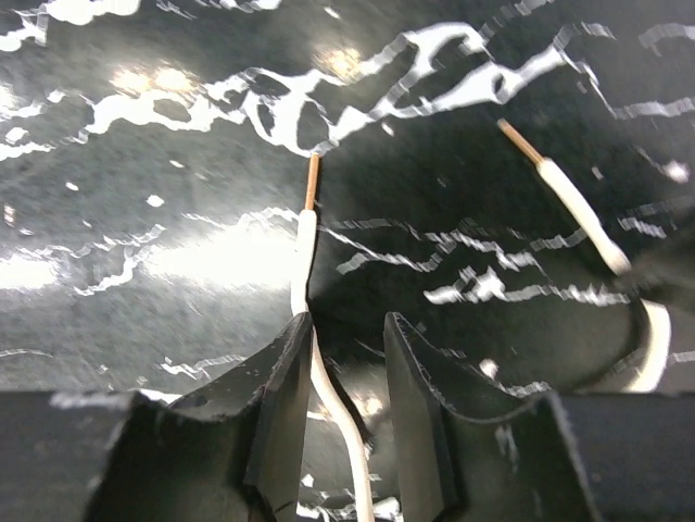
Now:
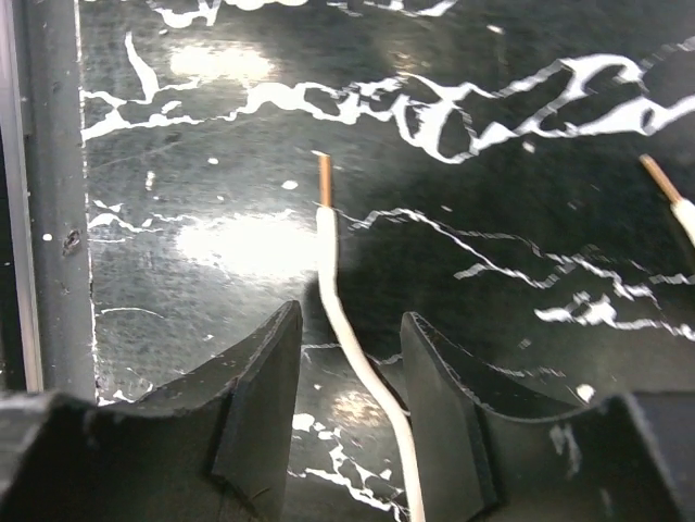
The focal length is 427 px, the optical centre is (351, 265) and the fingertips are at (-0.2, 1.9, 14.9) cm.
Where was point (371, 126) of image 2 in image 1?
[227, 130]
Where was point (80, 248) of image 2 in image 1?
out of view
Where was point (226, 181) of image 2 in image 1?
[89, 205]
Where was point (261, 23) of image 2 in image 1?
[95, 37]
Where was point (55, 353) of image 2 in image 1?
out of view
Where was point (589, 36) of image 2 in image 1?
[426, 8]
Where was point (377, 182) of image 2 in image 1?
[243, 186]
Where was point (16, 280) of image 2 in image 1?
out of view
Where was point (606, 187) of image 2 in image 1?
[471, 159]
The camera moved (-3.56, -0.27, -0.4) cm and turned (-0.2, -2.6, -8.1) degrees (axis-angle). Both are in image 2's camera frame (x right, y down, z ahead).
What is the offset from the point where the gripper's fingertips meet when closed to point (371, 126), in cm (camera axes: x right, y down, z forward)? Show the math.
Match in image 1: (227, 130)
Lens distortion: small
With the camera's turn undone = (227, 130) rotated by (0.2, 2.6, 8.1) degrees = (268, 115)
Shift in x = 268 − 371 = -103 px
Pixels from centre = 268 − 351 = -83 px
Depth = (focal length × move right − pixels from centre × move ahead) ÷ shift = (427 × (-3.56) − (-83) × (-0.4)) ÷ (-103) = (-1520.12 − 33.2) ÷ (-103) = -1553.32 ÷ (-103) = 15.1 cm
Right of the camera = (x − centre x) × depth ÷ focal length = (371 − 351) × 15.1 ÷ 427 = 0.7 cm
Down from the camera = (y − centre y) × depth ÷ focal length = (126 − 265) × 15.1 ÷ 427 = -4.9 cm
Offset = (right, down, depth) − fingertips = (0.7, -4.9, 15.1) − (-0.2, 1.9, 14.9) = (0.9, -6.8, 0.2) cm
Between the fingers? no
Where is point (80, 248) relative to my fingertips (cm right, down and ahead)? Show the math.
Match in image 1: out of view, so can't triangulate
Estimated depth ≈ 17.0 cm
Right of the camera = (x − centre x) × depth ÷ focal length = (80 − 351) × 17.0 ÷ 427 = -10.8 cm
Down from the camera = (y − centre y) × depth ÷ focal length = (248 − 265) × 17.0 ÷ 427 = -0.7 cm
Offset = (right, down, depth) − fingertips = (-10.8, -0.7, 17.0) − (-0.2, 1.9, 14.9) = (-10.6, -2.6, 2.1) cm
Between the fingers? no
